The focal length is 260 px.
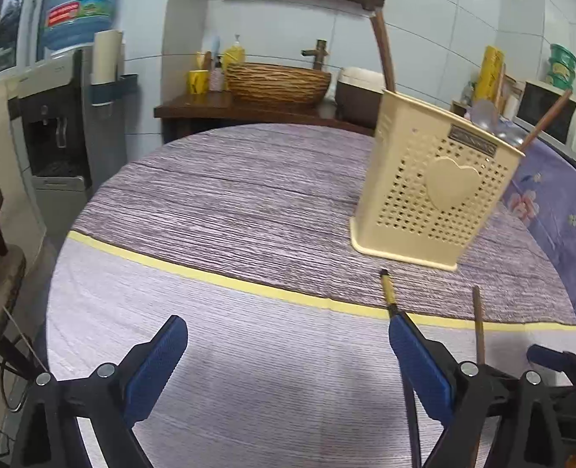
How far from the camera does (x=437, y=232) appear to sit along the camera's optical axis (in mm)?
228

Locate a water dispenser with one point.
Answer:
[55,128]

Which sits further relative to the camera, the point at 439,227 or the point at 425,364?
the point at 439,227

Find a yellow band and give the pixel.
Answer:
(203, 276)

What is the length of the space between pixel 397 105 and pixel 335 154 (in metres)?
0.304

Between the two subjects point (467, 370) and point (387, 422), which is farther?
point (387, 422)

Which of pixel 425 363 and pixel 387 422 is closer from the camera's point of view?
pixel 425 363

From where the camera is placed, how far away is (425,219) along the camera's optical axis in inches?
8.75

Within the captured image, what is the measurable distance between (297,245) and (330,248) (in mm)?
33

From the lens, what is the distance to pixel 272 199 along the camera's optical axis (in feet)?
1.019

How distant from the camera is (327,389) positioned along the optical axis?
144mm

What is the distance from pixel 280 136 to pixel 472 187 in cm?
40.0

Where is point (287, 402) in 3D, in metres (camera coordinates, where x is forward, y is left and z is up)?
(0.134, 0.000, -0.102)

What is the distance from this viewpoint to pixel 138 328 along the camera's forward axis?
0.510 feet

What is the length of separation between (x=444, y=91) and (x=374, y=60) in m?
0.415

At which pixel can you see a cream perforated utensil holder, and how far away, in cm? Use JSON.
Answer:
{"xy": [436, 196], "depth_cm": 20.3}

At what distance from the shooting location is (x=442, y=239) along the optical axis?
0.234 meters

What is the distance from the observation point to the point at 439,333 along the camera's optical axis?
186mm

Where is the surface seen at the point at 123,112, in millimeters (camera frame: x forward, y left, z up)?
(747, 607, 457)

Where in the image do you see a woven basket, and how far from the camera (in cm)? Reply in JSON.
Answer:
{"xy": [279, 81], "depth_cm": 70.6}

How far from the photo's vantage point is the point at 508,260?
0.939 feet
